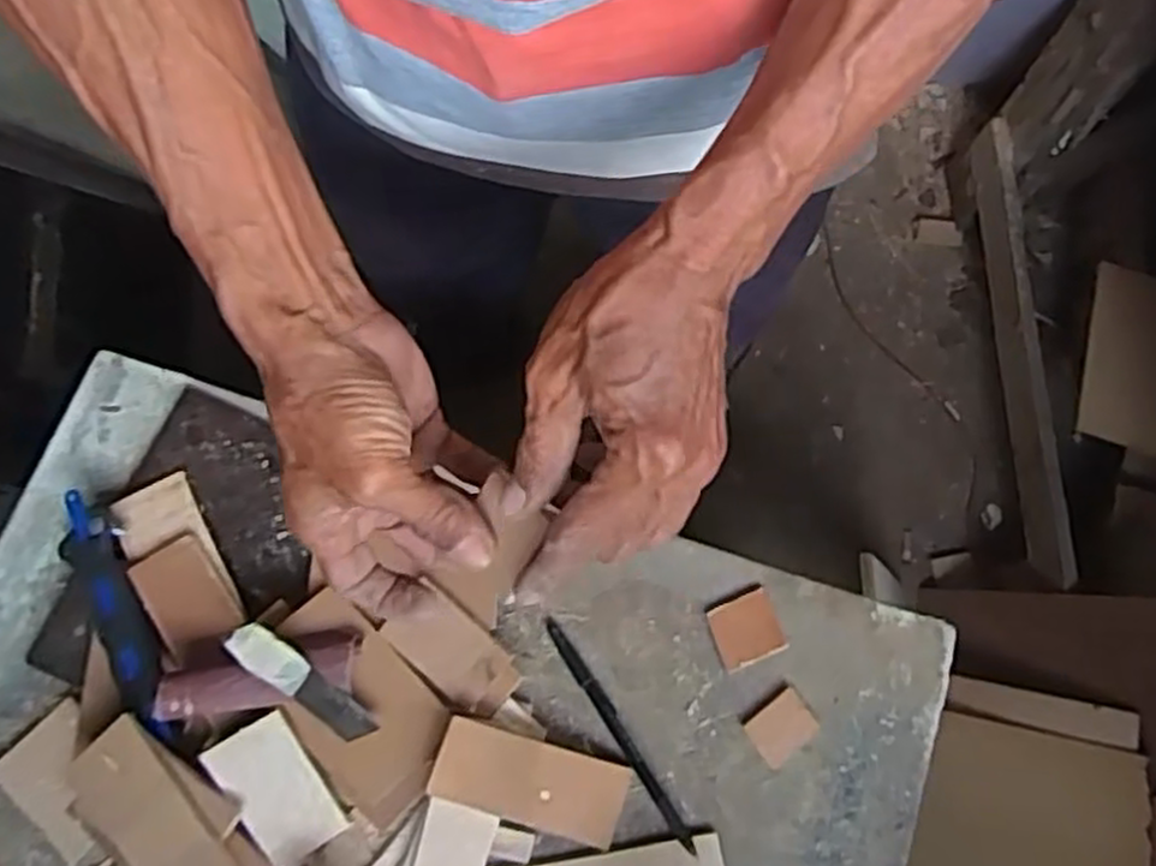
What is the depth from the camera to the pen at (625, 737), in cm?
52.4
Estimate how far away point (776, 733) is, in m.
0.529
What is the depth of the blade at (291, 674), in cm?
49.2
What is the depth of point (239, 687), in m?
0.488
